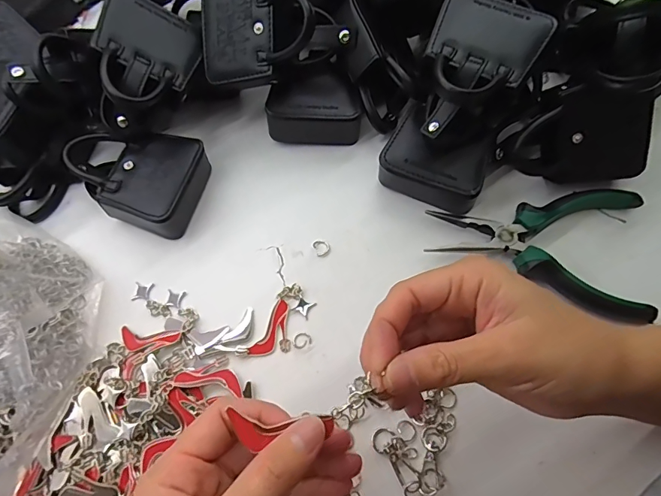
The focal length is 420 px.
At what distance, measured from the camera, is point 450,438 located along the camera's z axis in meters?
0.27

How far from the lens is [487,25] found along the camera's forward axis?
0.28 meters

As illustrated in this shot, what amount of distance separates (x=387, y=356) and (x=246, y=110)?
0.28 meters

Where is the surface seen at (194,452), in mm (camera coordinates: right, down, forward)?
(-58, 88, 180)

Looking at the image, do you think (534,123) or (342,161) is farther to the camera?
(342,161)

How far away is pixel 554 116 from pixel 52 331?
38.2 centimetres

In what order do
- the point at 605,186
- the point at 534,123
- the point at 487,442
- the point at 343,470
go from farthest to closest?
the point at 605,186 → the point at 534,123 → the point at 487,442 → the point at 343,470

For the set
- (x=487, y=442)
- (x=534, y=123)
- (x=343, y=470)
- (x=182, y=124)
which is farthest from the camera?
(x=182, y=124)

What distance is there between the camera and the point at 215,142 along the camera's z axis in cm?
36.4

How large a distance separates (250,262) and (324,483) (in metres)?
0.17

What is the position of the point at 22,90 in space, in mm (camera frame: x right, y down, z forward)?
(-224, -114, 301)

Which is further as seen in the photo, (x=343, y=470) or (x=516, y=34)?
(x=516, y=34)

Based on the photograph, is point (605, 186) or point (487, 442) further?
point (605, 186)

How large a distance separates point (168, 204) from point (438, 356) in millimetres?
220

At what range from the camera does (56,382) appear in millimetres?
283

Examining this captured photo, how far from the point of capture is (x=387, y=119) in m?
0.35

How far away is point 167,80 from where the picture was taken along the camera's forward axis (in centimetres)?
30.6

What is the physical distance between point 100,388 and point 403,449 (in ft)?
0.68

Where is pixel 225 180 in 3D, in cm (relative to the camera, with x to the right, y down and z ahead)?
(-8.8, -5.6, 34.9)

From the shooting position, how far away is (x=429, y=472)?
0.26 metres

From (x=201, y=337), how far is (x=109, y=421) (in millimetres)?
77

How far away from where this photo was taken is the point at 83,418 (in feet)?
0.90

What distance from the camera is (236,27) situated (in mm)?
308
